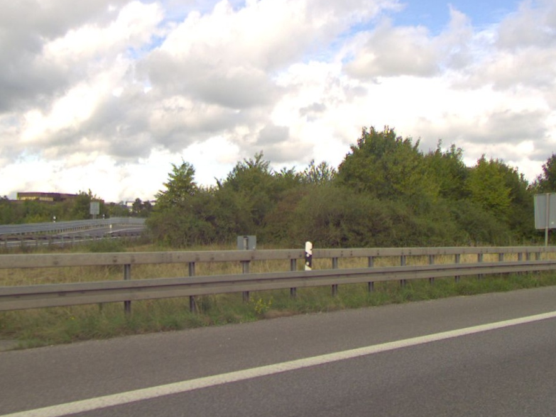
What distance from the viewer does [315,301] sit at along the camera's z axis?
12287 millimetres

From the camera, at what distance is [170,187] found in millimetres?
39060

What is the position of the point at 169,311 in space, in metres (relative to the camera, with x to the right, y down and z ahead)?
(-1.85, 1.69, 10.43)

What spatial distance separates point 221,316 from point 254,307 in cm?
98

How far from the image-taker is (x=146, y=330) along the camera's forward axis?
898 cm

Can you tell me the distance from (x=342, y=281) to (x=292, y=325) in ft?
11.1

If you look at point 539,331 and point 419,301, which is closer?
point 539,331

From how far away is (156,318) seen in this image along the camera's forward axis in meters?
9.40

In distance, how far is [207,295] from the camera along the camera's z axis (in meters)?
10.8

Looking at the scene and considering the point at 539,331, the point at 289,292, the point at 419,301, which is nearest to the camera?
the point at 539,331

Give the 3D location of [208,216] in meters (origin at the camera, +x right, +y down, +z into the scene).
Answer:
(-4.41, 0.53, 38.65)

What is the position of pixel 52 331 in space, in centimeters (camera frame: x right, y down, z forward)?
(-315, 165, 835)

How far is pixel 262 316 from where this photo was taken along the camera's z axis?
10866 mm

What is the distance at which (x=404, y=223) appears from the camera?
30.4 m

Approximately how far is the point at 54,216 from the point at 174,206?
100 feet

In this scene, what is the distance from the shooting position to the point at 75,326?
8.34 metres

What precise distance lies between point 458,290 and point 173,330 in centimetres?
897

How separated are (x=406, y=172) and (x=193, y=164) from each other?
515 inches

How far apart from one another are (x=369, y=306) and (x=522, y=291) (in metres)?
6.02

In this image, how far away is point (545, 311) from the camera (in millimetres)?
12661

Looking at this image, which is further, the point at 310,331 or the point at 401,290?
the point at 401,290

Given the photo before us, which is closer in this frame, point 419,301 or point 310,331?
point 310,331

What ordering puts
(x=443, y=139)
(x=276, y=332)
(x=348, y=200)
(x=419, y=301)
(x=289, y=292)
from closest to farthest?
(x=276, y=332) < (x=289, y=292) < (x=419, y=301) < (x=348, y=200) < (x=443, y=139)
